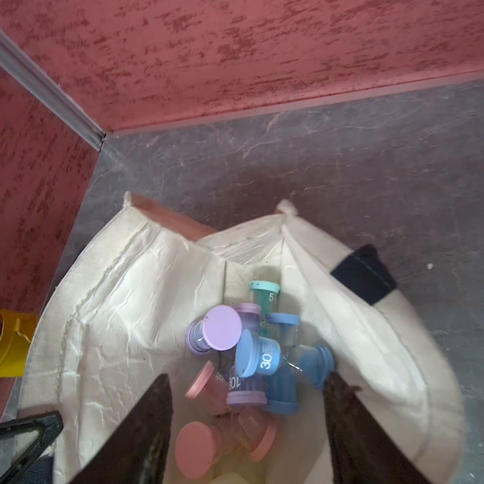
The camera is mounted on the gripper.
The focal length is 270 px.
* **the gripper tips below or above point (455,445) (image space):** above
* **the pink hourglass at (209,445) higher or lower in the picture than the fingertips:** lower
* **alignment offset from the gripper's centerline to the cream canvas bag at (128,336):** 124 mm left / 128 mm down
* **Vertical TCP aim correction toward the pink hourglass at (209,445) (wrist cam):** down
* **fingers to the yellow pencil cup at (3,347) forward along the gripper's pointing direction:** 207 mm
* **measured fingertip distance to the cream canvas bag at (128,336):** 234 mm
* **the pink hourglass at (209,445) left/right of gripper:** left
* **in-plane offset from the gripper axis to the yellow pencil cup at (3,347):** 336 mm left / 207 mm down
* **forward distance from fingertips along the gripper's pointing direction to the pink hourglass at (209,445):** 89 mm
